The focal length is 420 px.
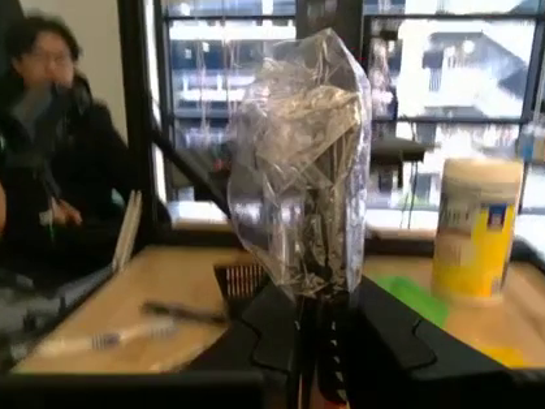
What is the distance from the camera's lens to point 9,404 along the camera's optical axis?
0.035m

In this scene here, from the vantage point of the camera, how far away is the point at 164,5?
3.460 m

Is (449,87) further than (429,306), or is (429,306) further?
(449,87)

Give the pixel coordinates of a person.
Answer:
(95, 150)

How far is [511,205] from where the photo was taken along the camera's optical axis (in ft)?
1.876

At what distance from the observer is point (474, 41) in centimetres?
336.2

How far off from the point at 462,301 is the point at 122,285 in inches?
20.57

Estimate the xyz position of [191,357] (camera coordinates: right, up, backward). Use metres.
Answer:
(-0.095, -0.181, -0.500)

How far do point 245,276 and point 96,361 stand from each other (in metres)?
0.232

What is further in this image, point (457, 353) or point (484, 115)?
point (484, 115)

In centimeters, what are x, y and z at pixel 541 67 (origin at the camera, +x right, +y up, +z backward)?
(214.9, 109.5, -331.4)

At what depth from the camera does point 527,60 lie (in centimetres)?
333.5

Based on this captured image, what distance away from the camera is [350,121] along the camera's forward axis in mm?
91

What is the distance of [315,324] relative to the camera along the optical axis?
0.089 meters

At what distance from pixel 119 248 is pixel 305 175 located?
732 mm

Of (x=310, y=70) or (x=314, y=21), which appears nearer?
(x=310, y=70)

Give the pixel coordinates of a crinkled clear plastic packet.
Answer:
[299, 169]

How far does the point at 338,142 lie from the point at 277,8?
364.5cm

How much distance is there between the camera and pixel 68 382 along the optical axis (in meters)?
0.035
